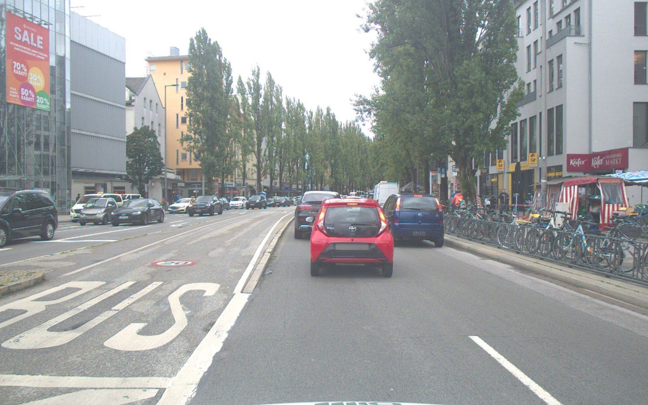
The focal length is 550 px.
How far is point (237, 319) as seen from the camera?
6.91m

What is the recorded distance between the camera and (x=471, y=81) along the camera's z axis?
1270 inches

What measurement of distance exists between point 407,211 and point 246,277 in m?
7.51

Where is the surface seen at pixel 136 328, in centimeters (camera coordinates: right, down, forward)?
(-215, 138, 632)

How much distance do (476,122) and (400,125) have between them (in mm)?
12213

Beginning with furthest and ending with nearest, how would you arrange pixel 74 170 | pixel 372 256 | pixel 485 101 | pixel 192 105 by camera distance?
pixel 192 105 > pixel 74 170 > pixel 485 101 > pixel 372 256

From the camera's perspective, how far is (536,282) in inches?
388

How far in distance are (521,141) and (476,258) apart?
38.5 meters

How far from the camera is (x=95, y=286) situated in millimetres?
8981

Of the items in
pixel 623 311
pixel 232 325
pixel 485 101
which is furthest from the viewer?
pixel 485 101

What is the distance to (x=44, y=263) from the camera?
1209 centimetres

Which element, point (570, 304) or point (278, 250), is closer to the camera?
point (570, 304)

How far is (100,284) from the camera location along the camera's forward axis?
9239 millimetres

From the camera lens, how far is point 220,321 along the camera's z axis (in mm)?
6758

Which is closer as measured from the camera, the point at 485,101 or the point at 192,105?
the point at 485,101

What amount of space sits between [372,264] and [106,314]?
509 cm

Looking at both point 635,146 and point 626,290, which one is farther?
point 635,146

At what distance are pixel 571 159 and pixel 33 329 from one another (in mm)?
39945

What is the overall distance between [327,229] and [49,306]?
16.0 feet

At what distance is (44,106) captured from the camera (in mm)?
47030

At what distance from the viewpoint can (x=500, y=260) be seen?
13.6m

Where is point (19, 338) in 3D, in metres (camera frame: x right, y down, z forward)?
(-3.23, 1.37, 5.86)

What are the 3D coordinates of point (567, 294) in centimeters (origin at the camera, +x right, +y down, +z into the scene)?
(392, 140, 877)
